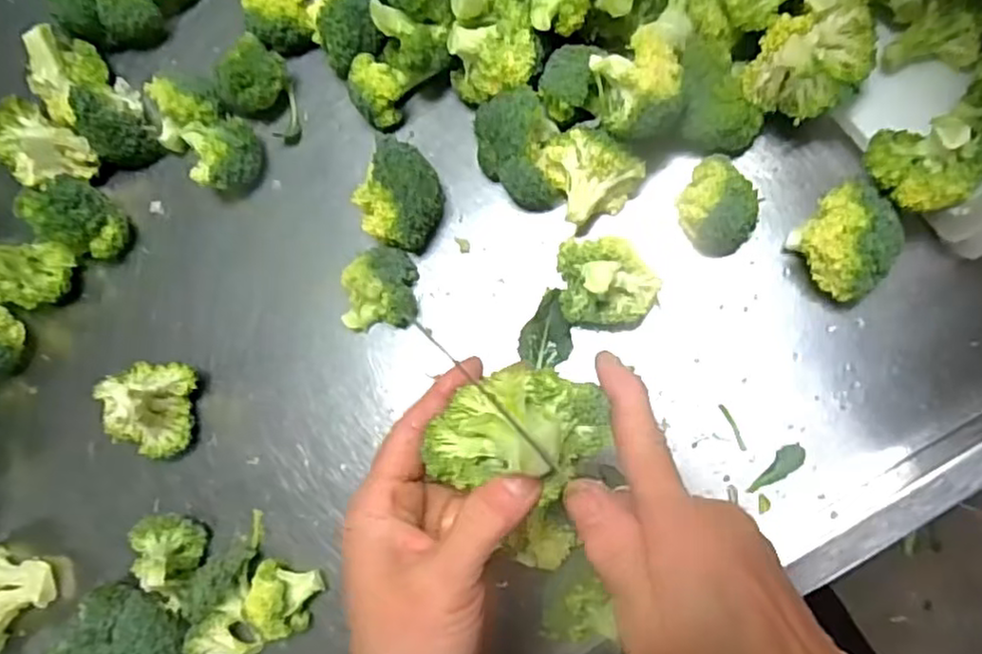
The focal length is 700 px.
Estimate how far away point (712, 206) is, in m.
0.42
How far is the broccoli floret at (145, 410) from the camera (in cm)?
46.1
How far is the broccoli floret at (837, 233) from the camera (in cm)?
42.6
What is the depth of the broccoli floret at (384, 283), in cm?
46.8
